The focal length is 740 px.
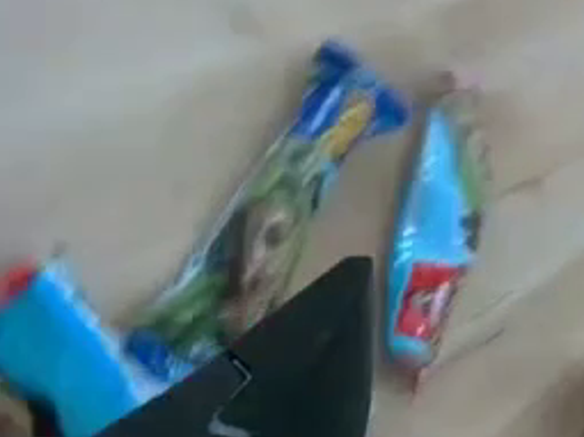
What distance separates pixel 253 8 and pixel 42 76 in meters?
0.077

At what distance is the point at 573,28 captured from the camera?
0.371 meters

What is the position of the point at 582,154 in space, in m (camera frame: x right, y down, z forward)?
(0.151, -0.033, 0.366)

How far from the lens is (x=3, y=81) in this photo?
22.1 cm

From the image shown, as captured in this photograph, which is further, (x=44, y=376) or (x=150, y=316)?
(x=150, y=316)

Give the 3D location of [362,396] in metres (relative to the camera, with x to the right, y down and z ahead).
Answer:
(0.010, 0.023, 0.099)

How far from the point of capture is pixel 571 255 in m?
0.356

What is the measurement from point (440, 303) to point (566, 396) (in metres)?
0.121

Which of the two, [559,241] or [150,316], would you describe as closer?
[150,316]

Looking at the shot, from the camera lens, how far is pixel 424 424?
0.297 m

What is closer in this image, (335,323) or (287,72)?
(335,323)

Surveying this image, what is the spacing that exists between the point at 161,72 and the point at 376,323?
0.398 ft

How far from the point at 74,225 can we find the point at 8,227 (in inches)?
0.70

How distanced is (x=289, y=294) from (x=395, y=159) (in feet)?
0.237

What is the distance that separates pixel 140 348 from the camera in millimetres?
222

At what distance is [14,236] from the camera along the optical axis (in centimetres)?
22.1

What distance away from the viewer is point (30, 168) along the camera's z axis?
224 mm

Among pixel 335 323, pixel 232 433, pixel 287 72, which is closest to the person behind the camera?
pixel 232 433

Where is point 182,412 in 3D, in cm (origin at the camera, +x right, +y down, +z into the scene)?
(-0.9, 1.6, 6.6)

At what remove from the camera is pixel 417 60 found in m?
0.307

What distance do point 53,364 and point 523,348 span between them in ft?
0.692

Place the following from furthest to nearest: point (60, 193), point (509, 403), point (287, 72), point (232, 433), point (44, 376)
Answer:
point (509, 403) → point (287, 72) → point (60, 193) → point (44, 376) → point (232, 433)

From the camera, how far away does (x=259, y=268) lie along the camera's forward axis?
0.233 meters
